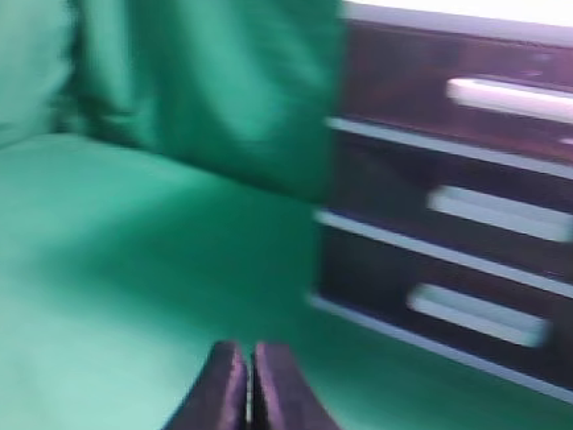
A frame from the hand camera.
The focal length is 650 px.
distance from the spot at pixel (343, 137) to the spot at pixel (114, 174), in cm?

46.9

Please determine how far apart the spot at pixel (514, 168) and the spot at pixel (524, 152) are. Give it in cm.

1.5

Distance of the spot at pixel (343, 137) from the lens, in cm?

57.3

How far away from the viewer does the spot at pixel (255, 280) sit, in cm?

68.3

